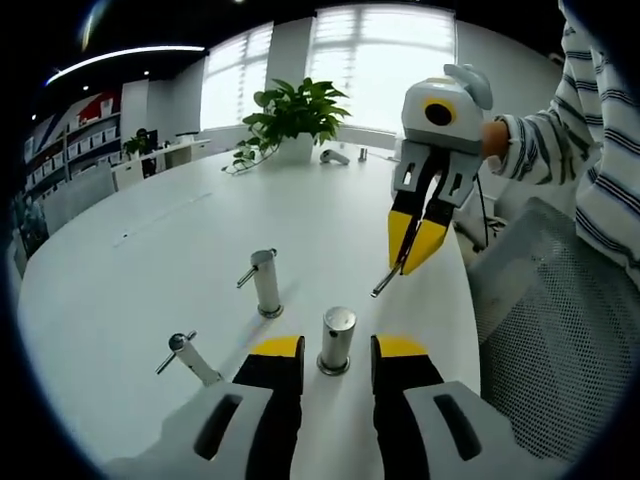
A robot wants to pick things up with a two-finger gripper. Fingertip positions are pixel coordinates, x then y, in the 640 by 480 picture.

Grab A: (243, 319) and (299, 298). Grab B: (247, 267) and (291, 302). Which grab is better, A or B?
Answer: B

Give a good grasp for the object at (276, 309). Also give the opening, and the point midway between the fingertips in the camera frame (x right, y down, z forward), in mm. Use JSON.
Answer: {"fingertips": [[246, 269], [285, 305]], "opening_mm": 61, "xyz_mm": [-62, 36, 177]}

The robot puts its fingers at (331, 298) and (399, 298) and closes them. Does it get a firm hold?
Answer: No

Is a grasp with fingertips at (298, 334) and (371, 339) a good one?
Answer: Yes

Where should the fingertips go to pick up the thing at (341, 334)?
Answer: [[290, 348], [376, 336]]

